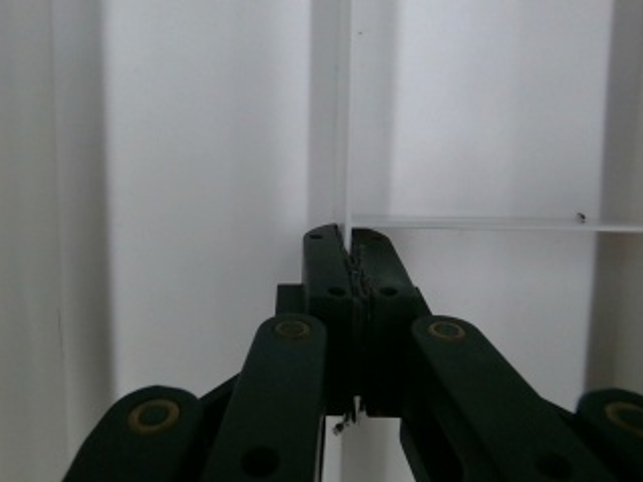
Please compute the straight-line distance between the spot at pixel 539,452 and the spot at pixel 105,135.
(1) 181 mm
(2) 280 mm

1

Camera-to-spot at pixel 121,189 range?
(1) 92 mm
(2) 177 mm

2

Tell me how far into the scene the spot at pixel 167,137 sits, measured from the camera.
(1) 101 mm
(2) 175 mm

2

